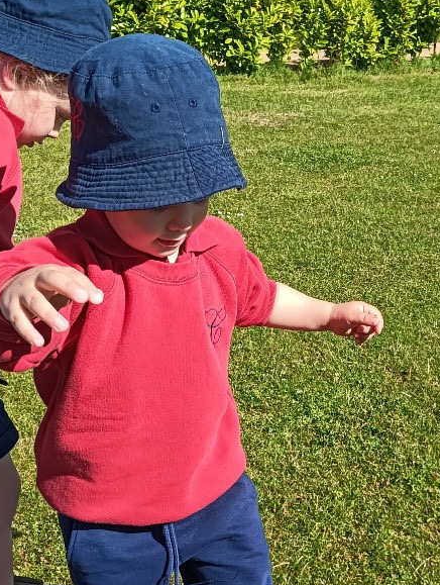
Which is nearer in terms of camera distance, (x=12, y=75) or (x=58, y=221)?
(x=12, y=75)

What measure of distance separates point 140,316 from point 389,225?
16.9 feet

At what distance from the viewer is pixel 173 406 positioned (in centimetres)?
164

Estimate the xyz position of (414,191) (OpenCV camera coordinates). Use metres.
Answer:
(1.82, -0.94, 7.37)

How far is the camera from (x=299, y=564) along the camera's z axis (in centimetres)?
291

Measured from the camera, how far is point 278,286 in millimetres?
1947

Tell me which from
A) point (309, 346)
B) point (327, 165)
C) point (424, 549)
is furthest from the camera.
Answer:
point (327, 165)

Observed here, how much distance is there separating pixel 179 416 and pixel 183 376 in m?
0.09

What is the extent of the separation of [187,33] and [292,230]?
25.7ft

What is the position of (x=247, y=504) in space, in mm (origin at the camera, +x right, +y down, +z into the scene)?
(65, 502, 1848)

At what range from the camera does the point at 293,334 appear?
4689 millimetres

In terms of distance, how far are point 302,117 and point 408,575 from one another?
8558 mm

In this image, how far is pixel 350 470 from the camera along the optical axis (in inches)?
135

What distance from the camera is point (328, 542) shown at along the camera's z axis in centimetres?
301

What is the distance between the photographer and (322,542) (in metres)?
3.02

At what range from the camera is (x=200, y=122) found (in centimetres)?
149

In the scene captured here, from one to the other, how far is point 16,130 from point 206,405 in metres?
0.85

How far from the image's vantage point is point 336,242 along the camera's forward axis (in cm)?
603

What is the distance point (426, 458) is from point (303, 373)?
95 centimetres

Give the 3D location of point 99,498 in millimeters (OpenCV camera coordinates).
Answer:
(-248, 425, 1634)

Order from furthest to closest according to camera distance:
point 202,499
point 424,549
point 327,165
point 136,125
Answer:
point 327,165 → point 424,549 → point 202,499 → point 136,125

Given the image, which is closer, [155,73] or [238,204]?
[155,73]

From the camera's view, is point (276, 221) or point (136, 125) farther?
point (276, 221)
